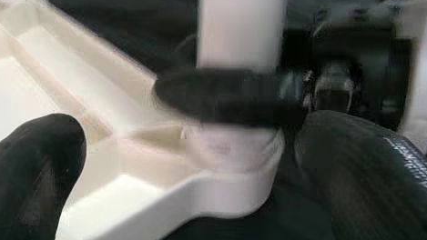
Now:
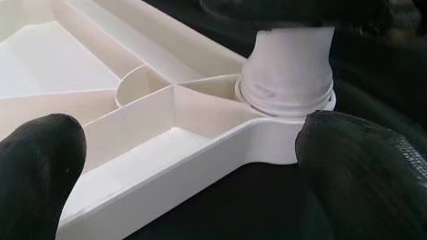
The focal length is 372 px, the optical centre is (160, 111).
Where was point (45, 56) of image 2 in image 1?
out of view
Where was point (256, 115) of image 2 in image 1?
[201, 166]
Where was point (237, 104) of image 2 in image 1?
[183, 154]
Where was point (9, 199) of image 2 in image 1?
on the gripper
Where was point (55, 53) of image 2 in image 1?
[6, 94]
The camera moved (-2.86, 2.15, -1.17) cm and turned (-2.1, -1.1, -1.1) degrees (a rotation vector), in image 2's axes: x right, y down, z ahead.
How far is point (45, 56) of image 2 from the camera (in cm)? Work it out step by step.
In image 1: out of view, so can't triangulate
Depth: about 29.9 cm
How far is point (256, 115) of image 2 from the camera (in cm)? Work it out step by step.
In image 1: (201, 166)
Lens distortion: small
Without the rotation = (201, 166) rotated by (2.1, 1.1, 1.1) degrees = (207, 153)
Shift in x = 207 - 256 = -49 px
Pixels from centre = 207 - 160 = 47 px
Depth = (focal length * move right - pixels from centre * move ahead) / shift = (372 * (-2.86) - 47 * (-1.17)) / (-49) = (-1063.92 - (-54.99)) / (-49) = -1008.93 / (-49) = 20.6 cm
